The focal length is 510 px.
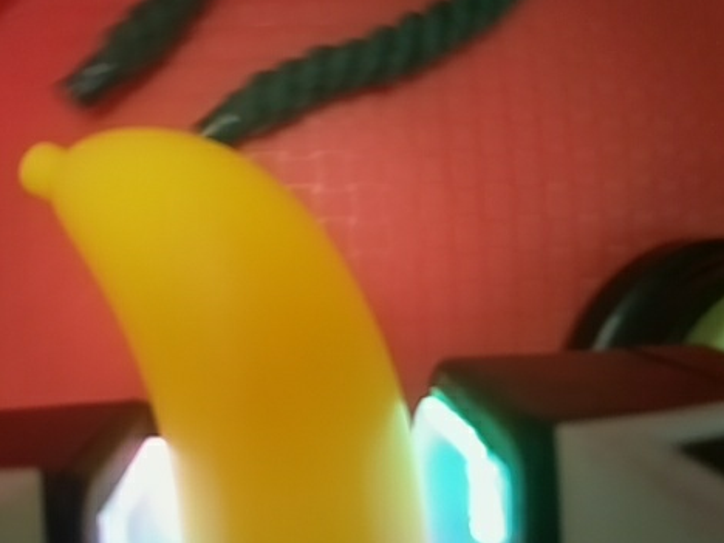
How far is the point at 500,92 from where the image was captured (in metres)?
0.136

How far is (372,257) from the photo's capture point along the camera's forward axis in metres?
0.131

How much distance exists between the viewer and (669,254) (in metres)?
0.132

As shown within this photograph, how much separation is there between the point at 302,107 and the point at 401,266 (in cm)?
4.7

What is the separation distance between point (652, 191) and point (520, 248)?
0.137 ft

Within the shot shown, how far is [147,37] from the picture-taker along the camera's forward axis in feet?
0.368

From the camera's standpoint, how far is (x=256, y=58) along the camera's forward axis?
12.4 cm

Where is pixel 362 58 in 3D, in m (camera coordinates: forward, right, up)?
(0.123, 0.001, 0.052)

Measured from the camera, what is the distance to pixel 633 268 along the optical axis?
0.137 metres

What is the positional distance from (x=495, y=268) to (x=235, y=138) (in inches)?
2.91

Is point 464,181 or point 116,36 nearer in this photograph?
point 116,36

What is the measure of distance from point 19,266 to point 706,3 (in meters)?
0.204

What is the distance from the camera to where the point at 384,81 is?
128 mm

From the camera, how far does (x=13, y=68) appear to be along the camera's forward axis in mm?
114

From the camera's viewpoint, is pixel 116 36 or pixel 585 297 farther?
pixel 585 297

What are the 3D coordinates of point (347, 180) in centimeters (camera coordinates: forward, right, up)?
(12.9, -0.3, 2.3)

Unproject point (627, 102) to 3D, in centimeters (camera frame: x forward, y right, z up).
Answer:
(14.3, 7.3, 4.6)

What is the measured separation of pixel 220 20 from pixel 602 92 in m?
0.103

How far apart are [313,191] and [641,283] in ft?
0.271

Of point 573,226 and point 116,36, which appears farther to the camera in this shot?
point 573,226

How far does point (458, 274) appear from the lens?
0.443ft
